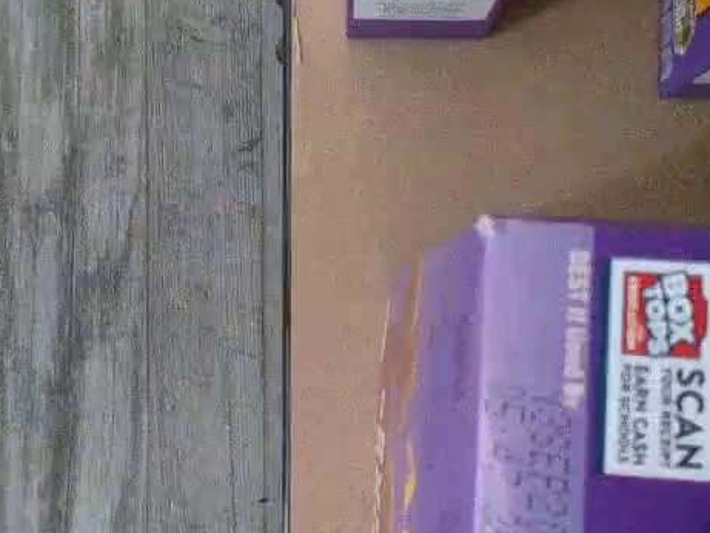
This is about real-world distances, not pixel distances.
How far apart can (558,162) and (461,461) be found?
8.28 inches

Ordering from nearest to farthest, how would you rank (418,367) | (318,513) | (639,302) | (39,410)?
1. (639,302)
2. (418,367)
3. (318,513)
4. (39,410)

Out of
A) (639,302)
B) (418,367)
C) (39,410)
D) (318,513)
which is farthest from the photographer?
(39,410)

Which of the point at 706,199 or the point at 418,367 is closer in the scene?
the point at 418,367

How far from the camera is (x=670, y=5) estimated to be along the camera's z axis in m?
0.30

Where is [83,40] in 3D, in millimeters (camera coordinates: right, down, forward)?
(-110, -92, 379)

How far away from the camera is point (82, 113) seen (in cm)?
37.8

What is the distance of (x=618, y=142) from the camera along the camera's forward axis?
0.31m

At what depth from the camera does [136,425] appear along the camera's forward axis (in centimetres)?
37.4

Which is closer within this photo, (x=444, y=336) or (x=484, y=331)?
(x=484, y=331)

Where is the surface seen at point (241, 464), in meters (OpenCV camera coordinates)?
(-0.046, 0.080, 0.374)

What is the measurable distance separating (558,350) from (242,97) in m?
0.29

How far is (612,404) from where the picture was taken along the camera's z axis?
106 millimetres

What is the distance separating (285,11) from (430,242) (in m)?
0.09

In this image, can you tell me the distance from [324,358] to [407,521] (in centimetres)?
14.7

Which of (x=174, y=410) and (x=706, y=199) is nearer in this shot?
(x=706, y=199)

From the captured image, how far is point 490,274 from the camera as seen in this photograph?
0.11 meters

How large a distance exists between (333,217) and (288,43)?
0.06 meters

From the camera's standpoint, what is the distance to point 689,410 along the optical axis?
106mm

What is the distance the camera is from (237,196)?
379mm

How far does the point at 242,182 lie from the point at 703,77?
18.0cm

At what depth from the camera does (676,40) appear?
295 mm

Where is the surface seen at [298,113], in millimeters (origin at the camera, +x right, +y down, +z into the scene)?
(-19, -51, 312)
